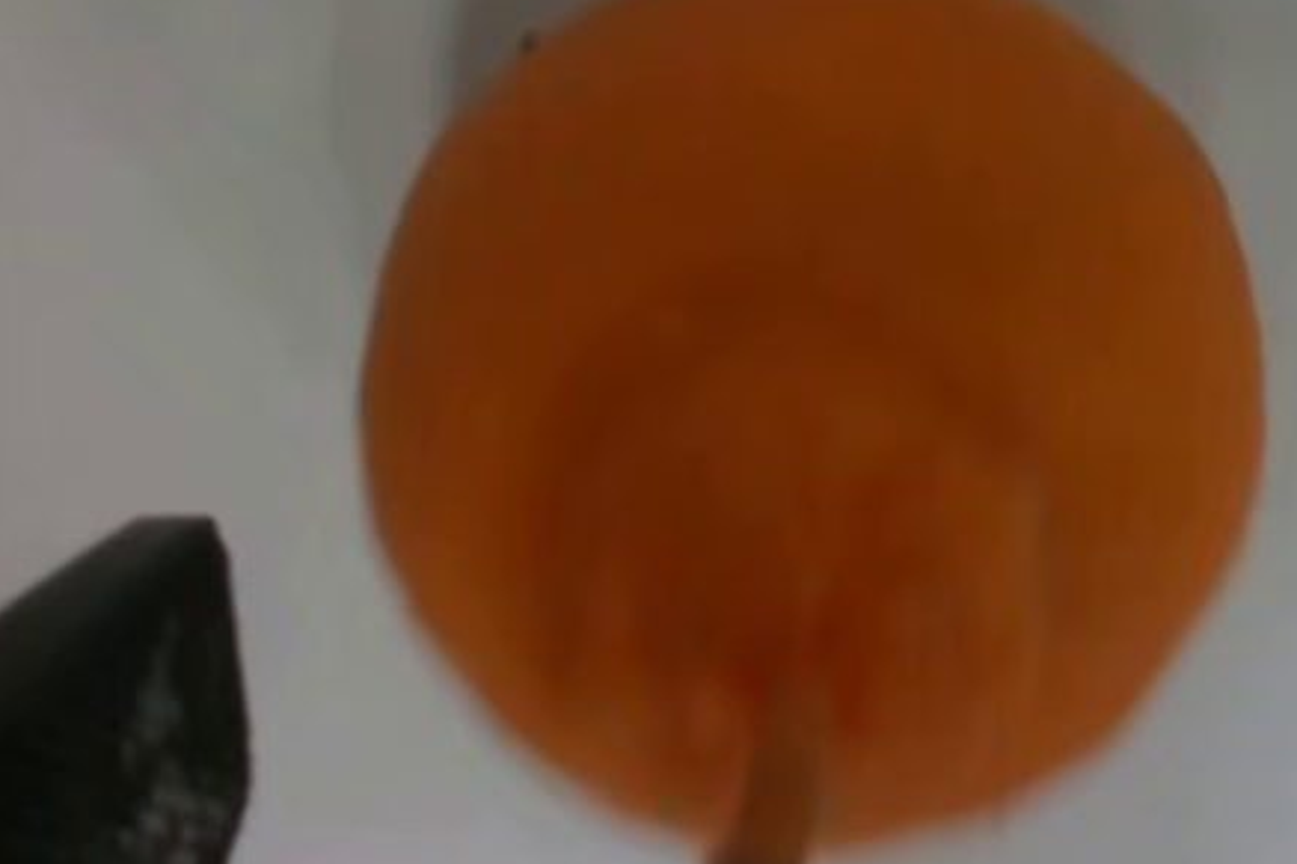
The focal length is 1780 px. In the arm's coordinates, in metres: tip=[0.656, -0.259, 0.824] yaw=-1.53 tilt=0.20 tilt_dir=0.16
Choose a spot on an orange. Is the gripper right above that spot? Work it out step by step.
Orange: pixel (811, 393)
Spot straight below the gripper: (908, 551)
Offset right in the image ≈ -0.008 m
Offset up in the image ≈ 0.011 m
Image right, in the arm's axes = (cos(yaw), sin(yaw)) = (cos(-1.53), sin(-1.53)) = (0.041, -0.999)
Image up, in the arm's axes = (-sin(yaw), cos(yaw)) = (0.999, 0.041)
Move = offset right × image right + offset up × image up = -0.008 × (0.041, -0.999) + 0.011 × (0.999, 0.041) = (0.011, 0.008) m
Goal = tip + move = (0.656, -0.259) + (0.011, 0.008) = (0.667, -0.251) m
Length of the move = √(0.011² + 0.008²) = 0.014 m
Lined up (within 0.02 m)? 0.014 < 0.02, so yes
